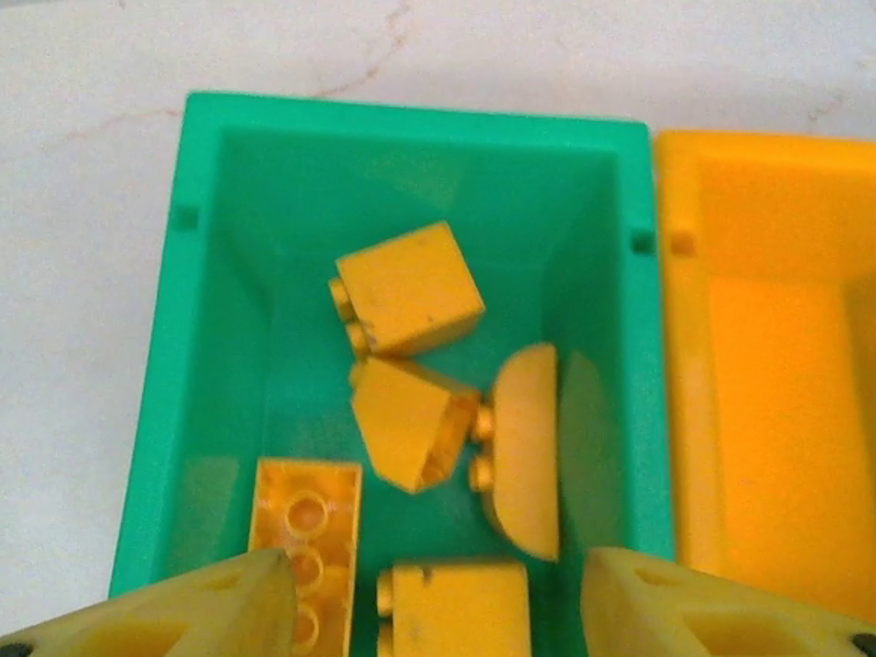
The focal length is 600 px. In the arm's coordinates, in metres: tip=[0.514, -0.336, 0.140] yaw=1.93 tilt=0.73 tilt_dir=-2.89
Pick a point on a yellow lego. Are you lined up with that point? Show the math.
Yellow lego: pixel (455, 635)
Going straight down, the gripper lands at: (409, 554)
Error right in the image ≈ 0.013 m
Error up in the image ≈ -0.021 m
Image right, in the arm's axes = (cos(yaw), sin(yaw)) = (cos(1.93), sin(1.93)) = (-0.352, 0.936)
Image up, in the arm's axes = (-sin(yaw), cos(yaw)) = (-0.936, -0.352)
Move = error right × image right + error up × image up = 0.013 × (-0.352, 0.936) + (-0.021) × (-0.936, -0.352) = (0.015, 0.020) m
New position = tip + move = (0.514, -0.336) + (0.015, 0.020) = (0.529, -0.316) m
Length of the move = √(0.015² + 0.020²) = 0.025 m
Lined up (within 0.02 m)? 0.025 ≥ 0.02, so no
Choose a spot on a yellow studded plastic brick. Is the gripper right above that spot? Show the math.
Yellow studded plastic brick: pixel (308, 499)
Going straight down, the gripper lands at: (409, 554)
Error right in the image ≈ -0.030 m
Error up in the image ≈ 0.016 m
Image right, in the arm's axes = (cos(yaw), sin(yaw)) = (cos(1.93), sin(1.93)) = (-0.352, 0.936)
Image up, in the arm's axes = (-sin(yaw), cos(yaw)) = (-0.936, -0.352)
Move = error right × image right + error up × image up = -0.030 × (-0.352, 0.936) + 0.016 × (-0.936, -0.352) = (-0.004, -0.034) m
New position = tip + move = (0.514, -0.336) + (-0.004, -0.034) = (0.510, -0.370) m
Length of the move = √((-0.004)² + (-0.034)²) = 0.034 m
Lined up (within 0.02 m)? 0.034 ≥ 0.02, so no
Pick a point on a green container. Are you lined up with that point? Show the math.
Green container: pixel (287, 185)
Going straight down, the gripper lands at: (409, 554)
Error right in the image ≈ -0.037 m
Error up in the image ≈ 0.101 m
Image right, in the arm's axes = (cos(yaw), sin(yaw)) = (cos(1.93), sin(1.93)) = (-0.352, 0.936)
Image up, in the arm's axes = (-sin(yaw), cos(yaw)) = (-0.936, -0.352)
Move = error right × image right + error up × image up = -0.037 × (-0.352, 0.936) + 0.101 × (-0.936, -0.352) = (-0.082, -0.070) m
New position = tip + move = (0.514, -0.336) + (-0.082, -0.070) = (0.432, -0.406) m
Length of the move = √((-0.082)² + (-0.070)²) = 0.108 m
Lined up (within 0.02 m)? 0.108 ≥ 0.02, so no
